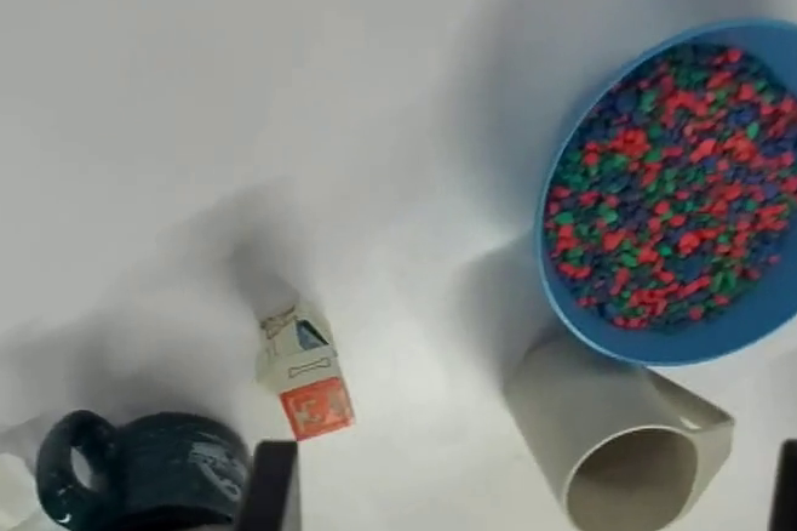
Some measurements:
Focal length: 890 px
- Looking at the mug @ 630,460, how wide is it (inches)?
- 4.9 inches.
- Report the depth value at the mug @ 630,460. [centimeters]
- 52.2 centimeters.
